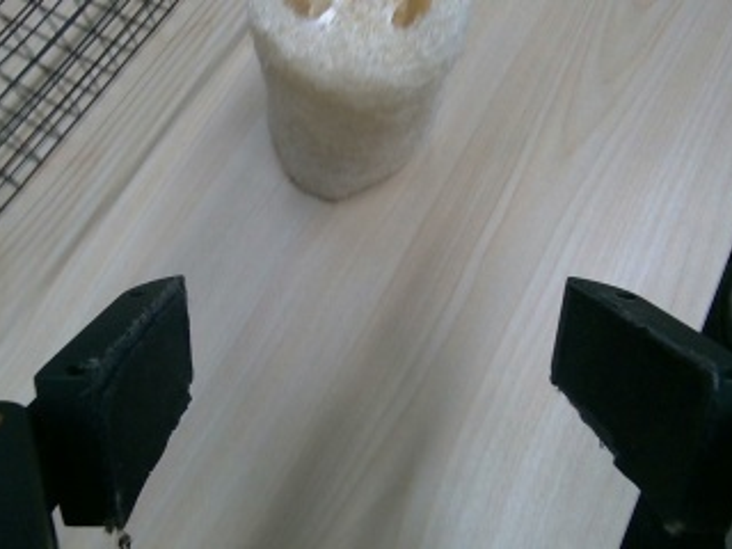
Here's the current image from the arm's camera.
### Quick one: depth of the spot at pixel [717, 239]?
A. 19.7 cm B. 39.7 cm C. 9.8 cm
A

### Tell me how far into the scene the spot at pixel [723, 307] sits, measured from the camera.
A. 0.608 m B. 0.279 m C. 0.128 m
B

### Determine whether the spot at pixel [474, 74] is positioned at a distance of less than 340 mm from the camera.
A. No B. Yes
B

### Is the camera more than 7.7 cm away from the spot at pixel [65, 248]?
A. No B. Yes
B

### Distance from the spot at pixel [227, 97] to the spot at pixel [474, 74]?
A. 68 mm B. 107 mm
B

